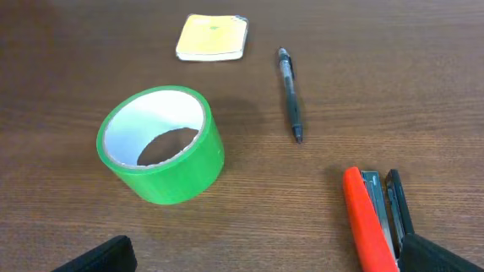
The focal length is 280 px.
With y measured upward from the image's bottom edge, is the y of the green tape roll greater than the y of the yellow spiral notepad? no
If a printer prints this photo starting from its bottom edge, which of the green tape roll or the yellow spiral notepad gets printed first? the green tape roll
